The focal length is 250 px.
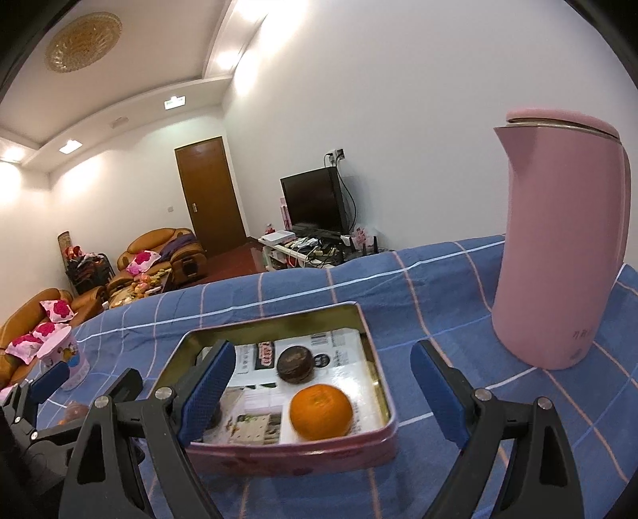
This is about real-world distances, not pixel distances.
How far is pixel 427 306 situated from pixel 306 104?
189.6 centimetres

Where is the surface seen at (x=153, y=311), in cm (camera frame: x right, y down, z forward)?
(-26.2, 5.6, 31.3)

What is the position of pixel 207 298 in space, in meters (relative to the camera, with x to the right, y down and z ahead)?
(-0.157, 0.032, 0.310)

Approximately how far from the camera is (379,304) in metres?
0.269

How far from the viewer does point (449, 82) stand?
69.2cm

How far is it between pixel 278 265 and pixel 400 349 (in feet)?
6.861

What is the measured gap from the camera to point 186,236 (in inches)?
124.38

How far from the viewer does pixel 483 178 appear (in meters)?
0.794

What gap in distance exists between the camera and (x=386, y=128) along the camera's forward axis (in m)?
1.112

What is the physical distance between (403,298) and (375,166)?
4.055 ft

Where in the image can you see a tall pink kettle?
[558, 248]

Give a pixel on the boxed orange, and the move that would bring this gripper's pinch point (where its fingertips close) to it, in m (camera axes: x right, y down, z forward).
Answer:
[321,411], offset (-0.002, 0.054, 0.016)

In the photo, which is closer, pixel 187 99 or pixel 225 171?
pixel 187 99

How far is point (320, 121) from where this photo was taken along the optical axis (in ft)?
5.011

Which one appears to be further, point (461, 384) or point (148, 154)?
point (148, 154)

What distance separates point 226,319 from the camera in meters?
0.289

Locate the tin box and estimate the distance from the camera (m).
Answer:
(279, 317), 0.253 m

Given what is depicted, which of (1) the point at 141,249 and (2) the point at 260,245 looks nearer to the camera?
(1) the point at 141,249

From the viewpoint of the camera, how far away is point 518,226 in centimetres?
15.6

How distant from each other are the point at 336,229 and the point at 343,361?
1.431 m
